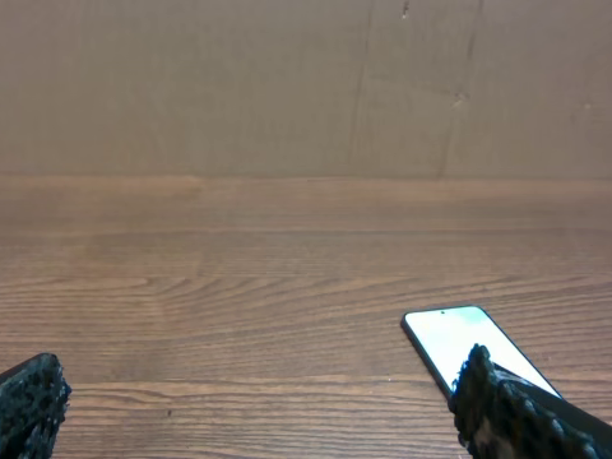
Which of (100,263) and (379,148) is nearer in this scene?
(100,263)

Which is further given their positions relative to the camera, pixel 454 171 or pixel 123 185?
pixel 454 171

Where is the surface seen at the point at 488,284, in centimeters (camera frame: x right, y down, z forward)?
(17.9, 5.5, 42.5)

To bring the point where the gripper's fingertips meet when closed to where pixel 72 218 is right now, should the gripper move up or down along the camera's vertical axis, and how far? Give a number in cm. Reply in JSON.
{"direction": "up", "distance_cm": 4.7}

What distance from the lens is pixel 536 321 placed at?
38.3 centimetres

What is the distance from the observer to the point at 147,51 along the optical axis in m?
0.524

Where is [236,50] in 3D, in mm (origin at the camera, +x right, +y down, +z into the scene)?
(-92, -236, 539)

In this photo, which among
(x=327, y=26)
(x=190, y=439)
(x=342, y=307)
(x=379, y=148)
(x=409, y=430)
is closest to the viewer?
(x=190, y=439)

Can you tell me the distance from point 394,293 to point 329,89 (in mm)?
316

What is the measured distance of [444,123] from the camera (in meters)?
0.627

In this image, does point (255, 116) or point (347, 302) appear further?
point (255, 116)

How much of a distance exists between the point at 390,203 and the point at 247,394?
0.358 metres

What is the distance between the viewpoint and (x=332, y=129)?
0.609 metres

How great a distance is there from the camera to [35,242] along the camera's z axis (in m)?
0.427

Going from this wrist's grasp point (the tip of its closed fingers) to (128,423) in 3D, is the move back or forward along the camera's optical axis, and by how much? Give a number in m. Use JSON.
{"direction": "forward", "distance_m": 0.163}

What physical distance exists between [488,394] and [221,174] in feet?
1.863

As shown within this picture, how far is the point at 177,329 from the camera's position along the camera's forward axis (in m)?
0.334

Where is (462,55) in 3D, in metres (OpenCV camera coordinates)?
(0.211, -0.237, 0.583)

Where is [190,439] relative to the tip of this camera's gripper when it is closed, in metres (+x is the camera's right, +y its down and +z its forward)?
(-0.063, 0.098, 0.159)

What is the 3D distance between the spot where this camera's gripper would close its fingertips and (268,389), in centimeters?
21.5

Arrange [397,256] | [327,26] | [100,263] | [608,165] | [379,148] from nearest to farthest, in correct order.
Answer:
1. [100,263]
2. [397,256]
3. [327,26]
4. [379,148]
5. [608,165]

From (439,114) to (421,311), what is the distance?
35.8cm

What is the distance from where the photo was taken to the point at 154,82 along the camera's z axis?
1.784 feet

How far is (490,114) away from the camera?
0.629 metres

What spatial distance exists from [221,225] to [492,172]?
0.444 m

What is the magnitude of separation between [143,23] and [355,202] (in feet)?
1.177

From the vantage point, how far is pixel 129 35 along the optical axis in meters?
0.512
